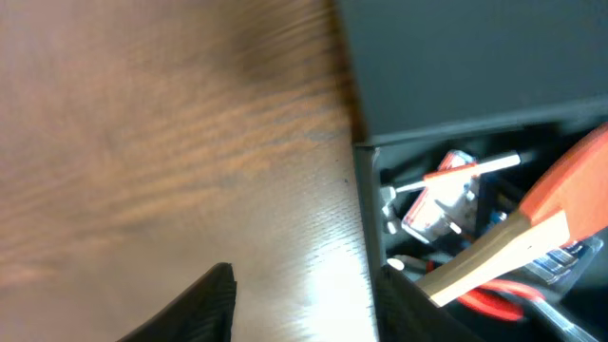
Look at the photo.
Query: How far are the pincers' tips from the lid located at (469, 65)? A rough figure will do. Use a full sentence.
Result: The lid located at (469, 65) is located 5 inches from the end effector's fingertips.
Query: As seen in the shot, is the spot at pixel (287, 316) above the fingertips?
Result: No.
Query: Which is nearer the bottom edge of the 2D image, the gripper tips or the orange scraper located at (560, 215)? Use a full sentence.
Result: The gripper tips are closer to the bottom edge than the orange scraper located at (560, 215).
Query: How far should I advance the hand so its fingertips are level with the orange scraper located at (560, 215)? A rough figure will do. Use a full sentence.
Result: The forward offset of the orange scraper located at (560, 215) from the gripper's fingertips along the gripper's axis is 3 inches.
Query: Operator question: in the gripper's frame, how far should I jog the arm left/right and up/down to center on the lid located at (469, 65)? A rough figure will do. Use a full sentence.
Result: In the gripper's own frame, pointing the fingers straight at the lid located at (469, 65) calls for a shift of 3 inches right and 2 inches up.
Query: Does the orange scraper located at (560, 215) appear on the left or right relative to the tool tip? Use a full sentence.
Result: Relative to my fingers, the orange scraper located at (560, 215) is on my right.
